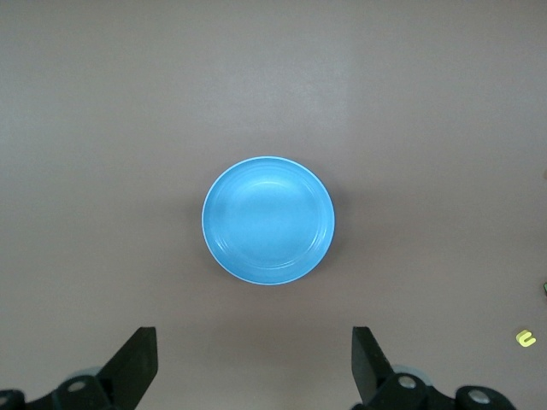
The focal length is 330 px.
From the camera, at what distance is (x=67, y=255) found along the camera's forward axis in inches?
21.17

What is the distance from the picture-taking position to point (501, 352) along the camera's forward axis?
1.827 ft

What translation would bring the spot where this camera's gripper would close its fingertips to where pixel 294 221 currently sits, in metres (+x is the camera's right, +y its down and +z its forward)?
(0.039, -0.042, 0.351)

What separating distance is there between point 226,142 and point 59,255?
334 millimetres

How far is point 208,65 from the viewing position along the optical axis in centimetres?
47.9

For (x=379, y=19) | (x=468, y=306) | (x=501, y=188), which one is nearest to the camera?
(x=379, y=19)

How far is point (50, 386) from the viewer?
1.920 feet

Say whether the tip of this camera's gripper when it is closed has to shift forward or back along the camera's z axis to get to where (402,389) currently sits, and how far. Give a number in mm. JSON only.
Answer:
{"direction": "back", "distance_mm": 64}

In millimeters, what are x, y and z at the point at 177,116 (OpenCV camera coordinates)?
(-148, -138, 493)

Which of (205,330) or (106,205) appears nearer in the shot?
(106,205)

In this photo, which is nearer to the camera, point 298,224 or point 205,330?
point 298,224

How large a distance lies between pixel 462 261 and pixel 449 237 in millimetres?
48

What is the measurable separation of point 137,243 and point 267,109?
0.969 ft

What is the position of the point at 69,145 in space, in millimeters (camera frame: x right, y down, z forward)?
(-317, -97, 504)

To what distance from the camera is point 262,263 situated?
52.5cm

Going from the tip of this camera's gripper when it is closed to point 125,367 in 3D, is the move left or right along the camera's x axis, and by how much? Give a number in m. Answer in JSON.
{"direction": "left", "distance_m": 0.044}

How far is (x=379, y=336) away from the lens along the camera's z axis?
1.821 ft

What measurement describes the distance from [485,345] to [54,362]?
746 mm

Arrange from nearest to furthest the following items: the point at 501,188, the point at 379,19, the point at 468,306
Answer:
the point at 379,19 → the point at 501,188 → the point at 468,306

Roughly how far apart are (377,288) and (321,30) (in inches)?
15.85

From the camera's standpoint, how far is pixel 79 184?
515 mm

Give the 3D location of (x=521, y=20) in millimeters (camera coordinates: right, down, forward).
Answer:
(342, -263, 459)

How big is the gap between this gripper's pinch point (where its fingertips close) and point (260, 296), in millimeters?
390

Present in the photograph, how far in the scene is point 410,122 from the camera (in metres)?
0.488

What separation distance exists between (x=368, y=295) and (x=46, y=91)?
589mm

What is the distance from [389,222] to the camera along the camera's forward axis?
0.518 metres
